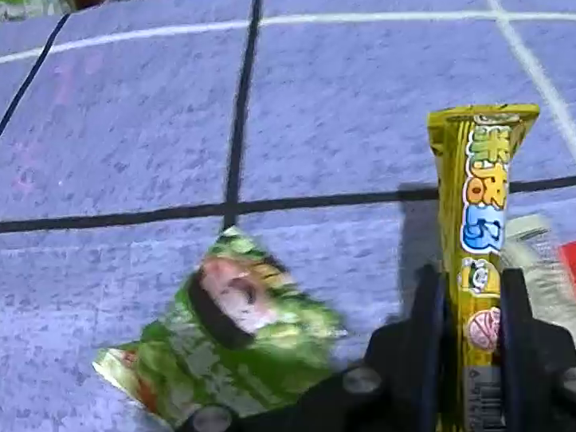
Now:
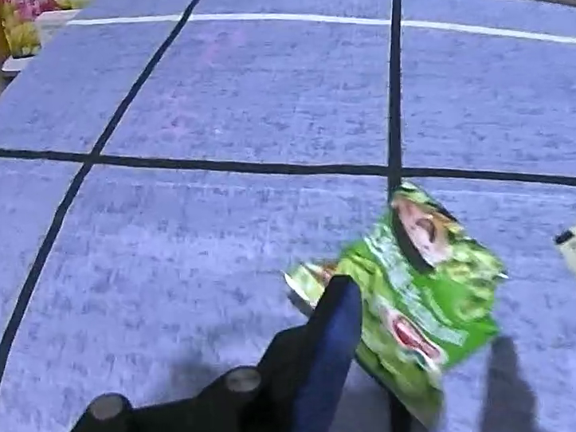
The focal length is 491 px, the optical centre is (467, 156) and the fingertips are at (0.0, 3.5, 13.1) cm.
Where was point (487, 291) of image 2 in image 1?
[318, 356]
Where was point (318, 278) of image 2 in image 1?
[123, 364]
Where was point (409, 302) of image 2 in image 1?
[216, 389]
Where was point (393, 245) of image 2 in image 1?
[190, 323]
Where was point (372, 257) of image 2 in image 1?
[166, 341]
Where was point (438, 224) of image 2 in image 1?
[257, 282]
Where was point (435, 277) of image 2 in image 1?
[255, 347]
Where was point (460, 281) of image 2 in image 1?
[288, 347]
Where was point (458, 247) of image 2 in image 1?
[284, 306]
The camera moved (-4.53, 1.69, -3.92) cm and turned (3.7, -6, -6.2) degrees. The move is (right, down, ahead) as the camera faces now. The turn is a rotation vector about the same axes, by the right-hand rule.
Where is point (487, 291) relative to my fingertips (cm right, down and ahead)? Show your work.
Same point in image 1: (318, 356)
Lens distortion: too large to triangulate
Depth by eye ≈ 17.6 cm
Right of the camera ≈ 0.7 cm
Down from the camera ≈ 5.0 cm
Offset = (right, down, depth) - fingertips = (0.7, 5.0, 17.6) - (0.0, 3.5, 13.1) = (0.7, 1.5, 4.5) cm
Would closing now pinch that exact spot? no
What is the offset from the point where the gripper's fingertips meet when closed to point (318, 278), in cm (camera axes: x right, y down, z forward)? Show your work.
Same point in image 1: (123, 364)
Lens distortion: too large to triangulate
Depth by eye ≈ 15.5 cm
Right of the camera ≈ -5.0 cm
Down from the camera ≈ 4.1 cm
Offset = (right, down, depth) - fingertips = (-5.0, 4.1, 15.5) - (0.0, 3.5, 13.1) = (-5.0, 0.6, 2.4) cm
Would closing now pinch that exact spot? no
